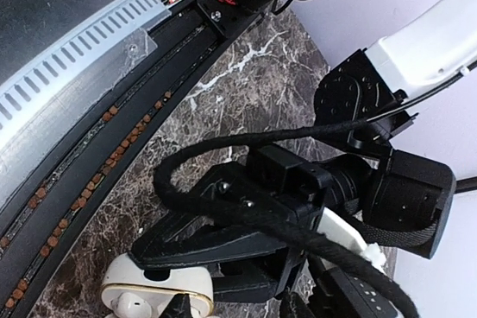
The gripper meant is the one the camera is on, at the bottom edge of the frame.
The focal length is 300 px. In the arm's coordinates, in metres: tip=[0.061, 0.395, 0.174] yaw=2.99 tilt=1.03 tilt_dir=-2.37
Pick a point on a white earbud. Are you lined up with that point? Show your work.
White earbud: pixel (131, 308)
Spot straight below the gripper: (90, 265)
Error right in the picture ≈ -0.018 m (as if seen from straight overhead; perspective puts the point's pixel right of the landing spot)
Error up in the picture ≈ -0.008 m
Picture right, in the arm's axes = (cos(yaw), sin(yaw)) = (cos(2.99), sin(2.99)) = (-0.989, 0.151)
Picture up, in the arm's axes = (-sin(yaw), cos(yaw)) = (-0.151, -0.989)
Move = error right × picture right + error up × picture up = -0.018 × (-0.989, 0.151) + (-0.008) × (-0.151, -0.989) = (0.019, 0.005) m
Target = tip + move = (0.061, 0.395) + (0.019, 0.005) = (0.080, 0.400) m
Distance to move = √(0.019² + 0.005²) = 0.01965 m
Lined up (within 0.02 m)? 0.01965 < 0.02, so yes
